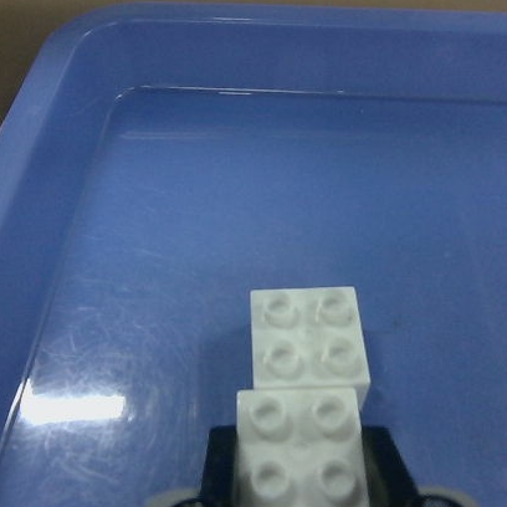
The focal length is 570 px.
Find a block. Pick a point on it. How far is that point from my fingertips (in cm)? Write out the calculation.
Where the fingertips would meet: pixel (299, 466), depth ≈ 16.0 cm
Block: pixel (301, 479), depth ≈ 14.1 cm
Forward = object depth - fingertip depth = 14.1 - 16.0 = -1.9 cm
Right of the fingertips ≈ -0.1 cm
Down from the fingertips ≈ -0.4 cm
Total distance = √(forward² + right² + down²) = √((-1.9)² + (-0.1)² + (-0.4)²) = 1.9 cm
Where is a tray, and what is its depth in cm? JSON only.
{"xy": [191, 155], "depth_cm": 23.9}
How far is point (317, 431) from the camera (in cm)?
14.8
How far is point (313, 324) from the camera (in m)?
0.17
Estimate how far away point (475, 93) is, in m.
0.26
